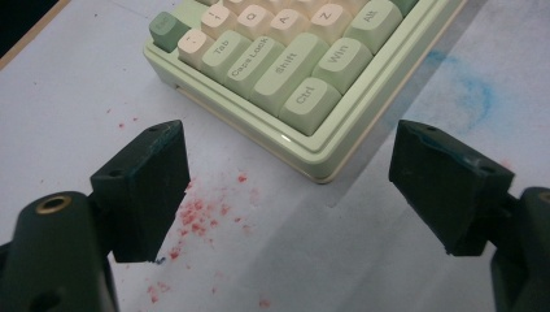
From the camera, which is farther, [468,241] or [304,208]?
[304,208]

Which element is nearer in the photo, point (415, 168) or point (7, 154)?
point (415, 168)

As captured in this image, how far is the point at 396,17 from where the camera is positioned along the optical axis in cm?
12.3

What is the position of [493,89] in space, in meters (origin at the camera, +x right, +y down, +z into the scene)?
(0.093, -0.029, 0.119)

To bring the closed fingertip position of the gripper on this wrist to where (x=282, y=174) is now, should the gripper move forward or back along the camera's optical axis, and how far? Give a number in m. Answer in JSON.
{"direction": "forward", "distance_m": 0.030}

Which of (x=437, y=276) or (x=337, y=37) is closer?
(x=437, y=276)

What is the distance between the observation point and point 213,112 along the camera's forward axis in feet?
0.546

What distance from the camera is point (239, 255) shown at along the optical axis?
0.128 m

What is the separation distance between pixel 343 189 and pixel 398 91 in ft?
0.178

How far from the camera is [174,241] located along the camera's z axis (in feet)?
0.468

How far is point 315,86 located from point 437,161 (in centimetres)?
5.7

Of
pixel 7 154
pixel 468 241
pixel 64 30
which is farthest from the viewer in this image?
pixel 64 30

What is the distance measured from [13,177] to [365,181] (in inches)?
10.08

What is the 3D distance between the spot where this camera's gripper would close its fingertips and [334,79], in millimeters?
35

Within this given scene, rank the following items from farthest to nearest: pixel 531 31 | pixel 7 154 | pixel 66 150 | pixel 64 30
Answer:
pixel 64 30 > pixel 7 154 > pixel 66 150 > pixel 531 31

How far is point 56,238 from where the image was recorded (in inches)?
2.30

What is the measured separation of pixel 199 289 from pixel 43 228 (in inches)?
3.23

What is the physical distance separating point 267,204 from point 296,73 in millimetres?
61

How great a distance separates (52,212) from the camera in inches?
2.59

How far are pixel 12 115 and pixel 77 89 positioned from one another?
0.254 ft

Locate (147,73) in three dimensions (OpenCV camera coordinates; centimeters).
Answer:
(-9.7, -6.3, 21.2)

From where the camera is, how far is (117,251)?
0.074 m

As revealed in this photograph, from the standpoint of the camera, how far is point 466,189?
0.231ft

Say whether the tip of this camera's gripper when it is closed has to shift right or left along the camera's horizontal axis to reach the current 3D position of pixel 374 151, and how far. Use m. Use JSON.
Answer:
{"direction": "right", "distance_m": 0.040}

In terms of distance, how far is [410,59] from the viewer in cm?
12.4

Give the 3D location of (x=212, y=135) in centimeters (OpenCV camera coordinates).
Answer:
(-3.7, -1.2, 16.4)

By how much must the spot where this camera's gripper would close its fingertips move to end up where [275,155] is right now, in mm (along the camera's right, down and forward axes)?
(-5, 4, 33)
